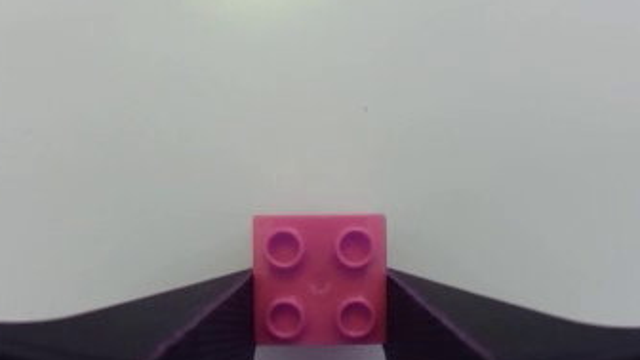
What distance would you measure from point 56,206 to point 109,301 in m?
0.04

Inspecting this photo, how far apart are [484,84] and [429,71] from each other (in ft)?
0.07

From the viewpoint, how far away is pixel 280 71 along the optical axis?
133 millimetres

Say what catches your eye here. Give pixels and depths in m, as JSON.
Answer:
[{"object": "red brick", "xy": [320, 277], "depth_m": 0.099}]

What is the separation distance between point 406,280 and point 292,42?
85 millimetres

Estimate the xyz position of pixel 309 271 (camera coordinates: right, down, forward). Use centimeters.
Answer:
(-0.2, 2.1, 9.9)

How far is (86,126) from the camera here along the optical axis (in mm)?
126

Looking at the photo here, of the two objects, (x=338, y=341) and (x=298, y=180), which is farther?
(x=298, y=180)

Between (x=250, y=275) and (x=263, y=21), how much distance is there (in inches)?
3.29

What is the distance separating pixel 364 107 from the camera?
0.13m

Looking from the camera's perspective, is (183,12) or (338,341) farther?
(183,12)

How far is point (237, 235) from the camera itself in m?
0.12

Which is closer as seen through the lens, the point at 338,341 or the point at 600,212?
the point at 338,341

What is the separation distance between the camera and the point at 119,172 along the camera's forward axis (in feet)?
0.41

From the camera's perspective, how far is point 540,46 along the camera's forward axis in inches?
5.60

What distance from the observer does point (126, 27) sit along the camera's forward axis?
13.2cm

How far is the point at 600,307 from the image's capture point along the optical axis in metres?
0.13

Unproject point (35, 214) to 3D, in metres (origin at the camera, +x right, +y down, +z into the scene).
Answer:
(-0.094, 0.012, 0.121)
